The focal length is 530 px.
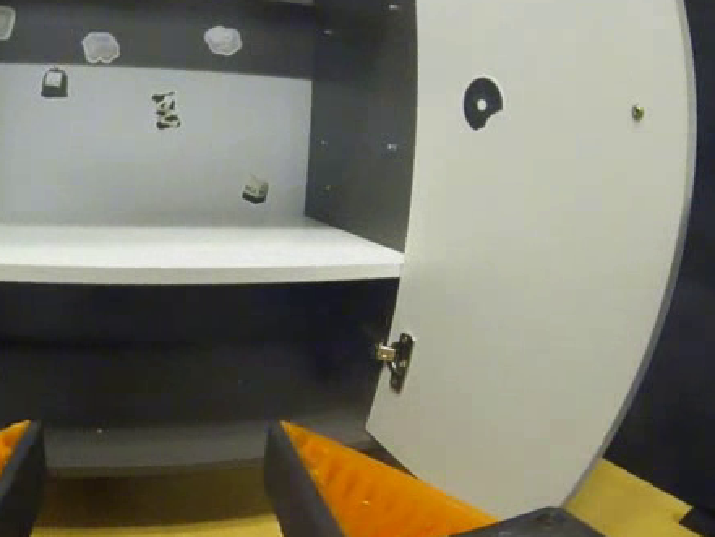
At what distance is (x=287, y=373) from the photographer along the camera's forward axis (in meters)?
0.599

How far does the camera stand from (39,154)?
1.693 ft

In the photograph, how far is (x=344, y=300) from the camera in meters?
0.576

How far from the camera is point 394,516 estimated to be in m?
0.105

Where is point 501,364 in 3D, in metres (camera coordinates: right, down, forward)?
(0.108, 0.077, 0.362)

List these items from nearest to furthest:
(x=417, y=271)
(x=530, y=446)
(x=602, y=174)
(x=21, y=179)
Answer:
1. (x=602, y=174)
2. (x=530, y=446)
3. (x=417, y=271)
4. (x=21, y=179)

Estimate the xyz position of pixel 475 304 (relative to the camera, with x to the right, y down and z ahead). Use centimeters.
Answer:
(9.1, 3.1, 38.8)

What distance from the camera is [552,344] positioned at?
32.4cm

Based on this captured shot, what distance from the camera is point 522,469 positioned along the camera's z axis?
331mm

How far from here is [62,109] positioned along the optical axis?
0.515 metres

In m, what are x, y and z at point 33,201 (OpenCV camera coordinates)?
(-0.386, -0.087, 0.528)

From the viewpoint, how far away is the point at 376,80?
0.527 metres

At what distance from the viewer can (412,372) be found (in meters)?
0.449

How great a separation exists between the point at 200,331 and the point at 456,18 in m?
0.511

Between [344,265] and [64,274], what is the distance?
0.225 m

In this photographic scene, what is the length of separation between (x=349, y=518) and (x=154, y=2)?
660 mm

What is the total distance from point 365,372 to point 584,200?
0.305 metres

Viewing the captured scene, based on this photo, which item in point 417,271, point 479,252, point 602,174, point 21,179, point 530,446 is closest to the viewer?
point 602,174

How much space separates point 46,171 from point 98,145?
7.5cm

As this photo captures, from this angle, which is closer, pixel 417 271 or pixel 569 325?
pixel 569 325

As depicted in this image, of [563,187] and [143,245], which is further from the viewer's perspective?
[143,245]

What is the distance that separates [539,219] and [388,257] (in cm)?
17.4

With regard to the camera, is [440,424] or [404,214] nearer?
[440,424]
